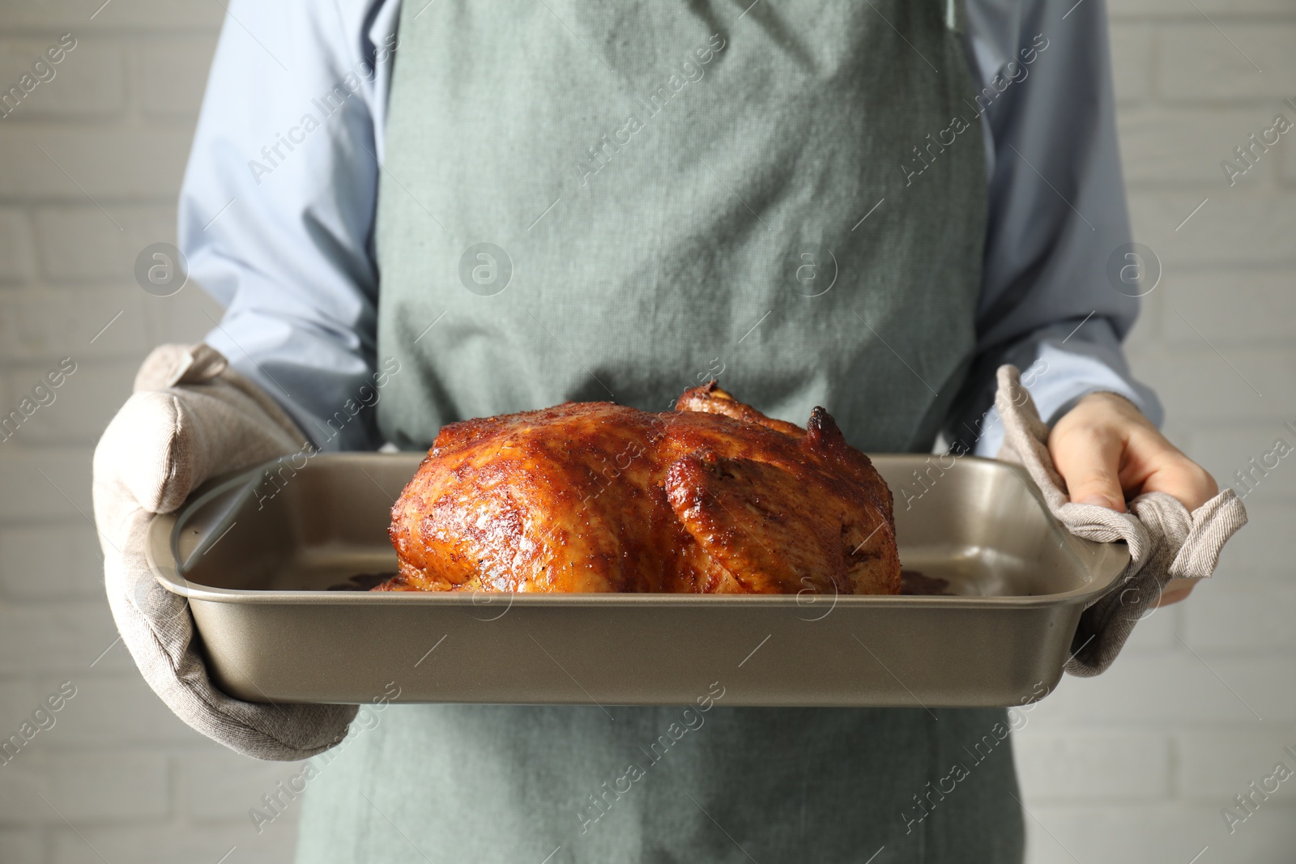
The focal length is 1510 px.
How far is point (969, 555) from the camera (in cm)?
73.3
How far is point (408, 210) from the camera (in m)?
0.792
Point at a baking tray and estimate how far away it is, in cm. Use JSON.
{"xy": [622, 640], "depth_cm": 55.0}
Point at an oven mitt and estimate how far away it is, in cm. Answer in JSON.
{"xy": [159, 477], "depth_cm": 62.6}
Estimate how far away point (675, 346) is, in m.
0.765
